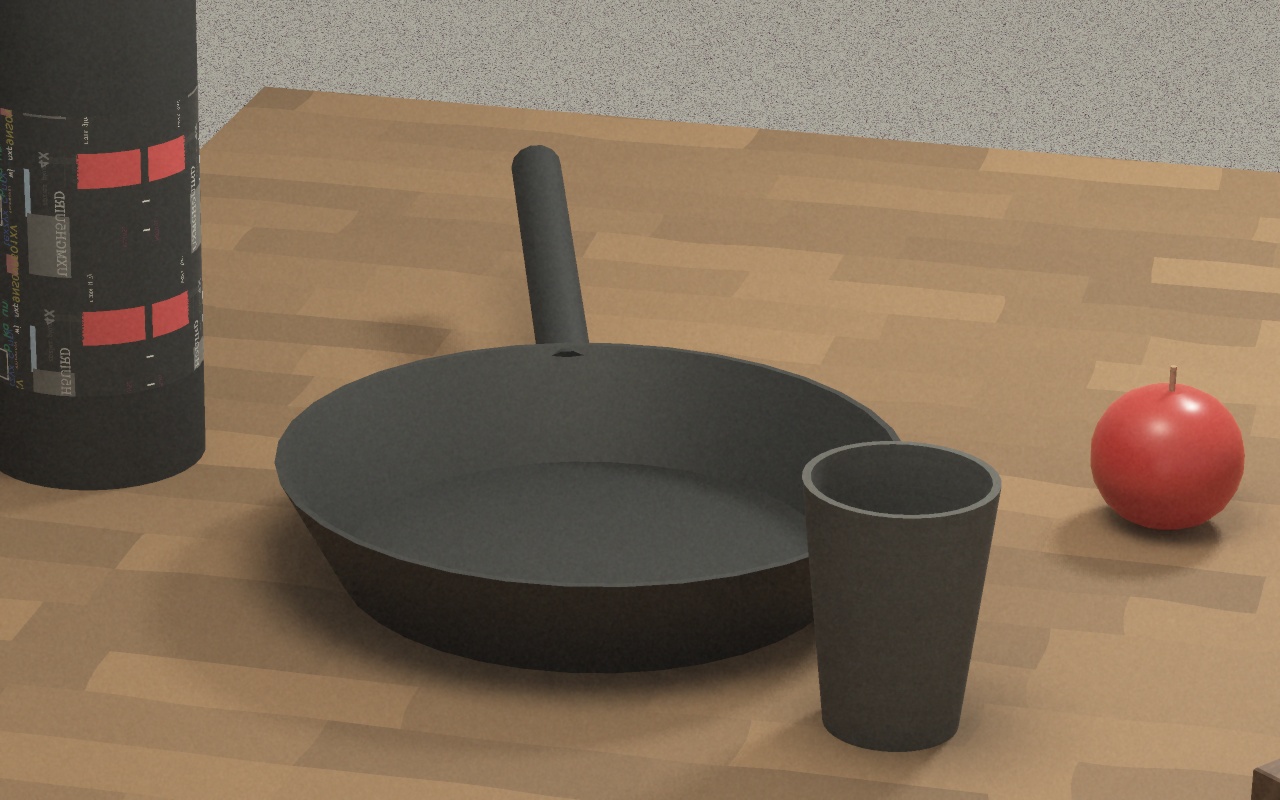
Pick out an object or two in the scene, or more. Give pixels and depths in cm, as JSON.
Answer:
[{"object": "pan", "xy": [570, 485], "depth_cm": 161.7}]

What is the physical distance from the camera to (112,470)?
1612 millimetres

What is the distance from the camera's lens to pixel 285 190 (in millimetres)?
1959

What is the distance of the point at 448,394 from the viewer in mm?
1629

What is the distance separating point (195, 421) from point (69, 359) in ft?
0.217

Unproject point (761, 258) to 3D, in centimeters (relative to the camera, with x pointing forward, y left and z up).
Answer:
(188.2, -5.6, 6.5)

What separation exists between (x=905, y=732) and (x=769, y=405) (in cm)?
24.5

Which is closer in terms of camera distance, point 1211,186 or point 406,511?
point 406,511

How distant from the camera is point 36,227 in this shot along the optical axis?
1575 mm

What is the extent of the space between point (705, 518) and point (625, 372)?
0.283 ft

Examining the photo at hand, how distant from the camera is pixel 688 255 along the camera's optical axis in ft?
6.180

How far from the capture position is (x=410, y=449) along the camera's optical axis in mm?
1614

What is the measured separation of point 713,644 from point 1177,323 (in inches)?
16.65

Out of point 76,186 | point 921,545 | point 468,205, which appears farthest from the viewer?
point 468,205

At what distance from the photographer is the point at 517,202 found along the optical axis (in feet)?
5.789

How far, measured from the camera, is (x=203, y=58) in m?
4.406

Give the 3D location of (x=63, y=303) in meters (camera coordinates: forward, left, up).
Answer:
(1.585, 0.224, 0.038)

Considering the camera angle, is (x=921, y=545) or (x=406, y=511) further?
(x=406, y=511)
